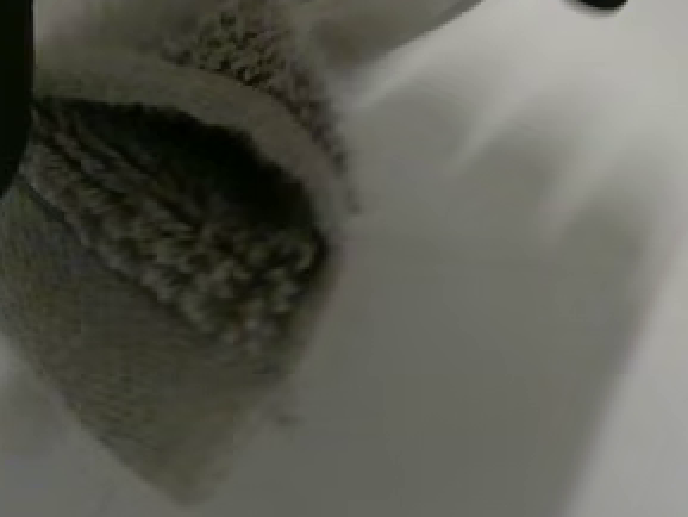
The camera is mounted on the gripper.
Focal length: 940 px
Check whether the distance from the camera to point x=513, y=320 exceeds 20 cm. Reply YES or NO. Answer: NO.
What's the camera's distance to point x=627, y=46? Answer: 25.9 cm.
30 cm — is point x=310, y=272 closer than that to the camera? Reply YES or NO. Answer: YES.
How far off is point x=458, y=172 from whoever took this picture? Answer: 18.8 cm.
